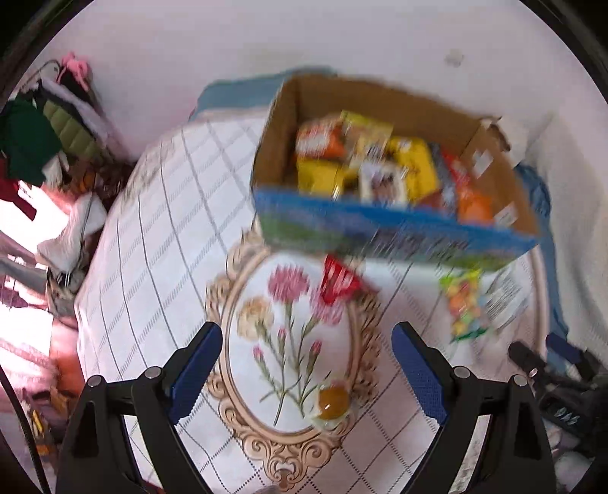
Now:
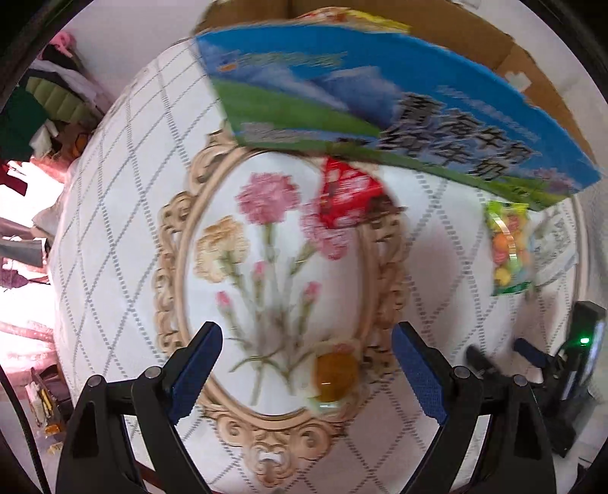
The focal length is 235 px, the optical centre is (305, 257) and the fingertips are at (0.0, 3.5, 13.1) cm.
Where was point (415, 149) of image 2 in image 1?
[388, 249]
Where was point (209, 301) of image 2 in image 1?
[246, 354]
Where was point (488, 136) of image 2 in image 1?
[439, 239]
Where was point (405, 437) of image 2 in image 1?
[386, 448]
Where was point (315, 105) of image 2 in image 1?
[322, 228]
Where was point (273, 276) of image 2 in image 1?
[292, 337]
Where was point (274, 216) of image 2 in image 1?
[292, 297]
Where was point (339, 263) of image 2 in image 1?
[335, 328]
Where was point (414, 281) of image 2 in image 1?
[386, 338]
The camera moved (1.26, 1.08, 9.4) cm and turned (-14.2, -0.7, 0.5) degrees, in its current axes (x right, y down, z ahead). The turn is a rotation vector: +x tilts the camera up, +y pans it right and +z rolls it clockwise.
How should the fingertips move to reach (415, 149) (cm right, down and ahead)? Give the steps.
Same point in image 1: (388, 249)
Lens distortion: too large to triangulate
Estimated depth ≈ 15.3 cm
Right of the camera ≈ 8.5 cm
Down from the camera ≈ -8.4 cm
From the fingertips = (right, down, depth) - fingertips = (8.5, -8.4, 15.3) - (0.0, 3.5, 13.1) = (8.5, -11.9, 2.2) cm
Would the fingertips close on that exact spot? no
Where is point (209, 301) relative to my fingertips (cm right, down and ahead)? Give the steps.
Same point in image 1: (246, 354)
Lens distortion: small
Without the rotation = (246, 354) rotated by (14.2, 0.7, -0.5) degrees = (253, 291)
Disparity in x = 253 - 209 = 44 px
Pixels from centre = 253 - 305 = -52 px
Depth = (focal length · move right - pixels from centre · move ahead) / disparity = (235 · 1.26 - (-52) · 9.4) / 44 = (296.1 - (-488.8)) / 44 = 784.9 / 44 = 17.8 cm
Right of the camera ≈ -7.8 cm
Down from the camera ≈ 3.6 cm
From the fingertips = (right, down, depth) - fingertips = (-7.8, 3.6, 17.8) - (0.0, 3.5, 13.1) = (-7.8, 0.1, 4.7) cm
Would the fingertips close on that exact spot? no
